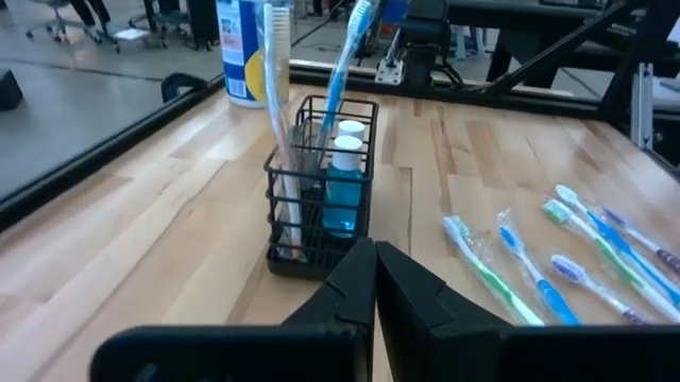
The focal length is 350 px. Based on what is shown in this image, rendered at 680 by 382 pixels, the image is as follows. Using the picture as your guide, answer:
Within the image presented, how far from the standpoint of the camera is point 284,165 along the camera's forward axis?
0.243 m

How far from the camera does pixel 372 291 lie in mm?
72

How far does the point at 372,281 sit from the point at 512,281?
267mm

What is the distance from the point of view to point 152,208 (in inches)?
13.76

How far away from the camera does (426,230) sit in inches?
13.68

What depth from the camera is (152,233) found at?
319 mm

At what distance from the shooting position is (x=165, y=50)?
3.960 metres

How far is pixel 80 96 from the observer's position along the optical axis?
108.75 inches

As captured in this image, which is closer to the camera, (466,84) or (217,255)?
(217,255)

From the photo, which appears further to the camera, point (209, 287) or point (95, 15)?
point (95, 15)

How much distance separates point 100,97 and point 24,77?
0.903 meters

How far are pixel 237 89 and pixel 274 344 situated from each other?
23.10 inches

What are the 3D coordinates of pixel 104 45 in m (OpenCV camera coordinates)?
(-2.787, -1.750, 3.981)

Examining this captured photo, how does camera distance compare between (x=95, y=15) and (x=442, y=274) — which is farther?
(x=95, y=15)

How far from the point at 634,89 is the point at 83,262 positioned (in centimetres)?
81.6

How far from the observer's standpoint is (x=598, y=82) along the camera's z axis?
946 mm

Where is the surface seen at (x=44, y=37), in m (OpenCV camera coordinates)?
(-3.535, -1.858, 4.033)
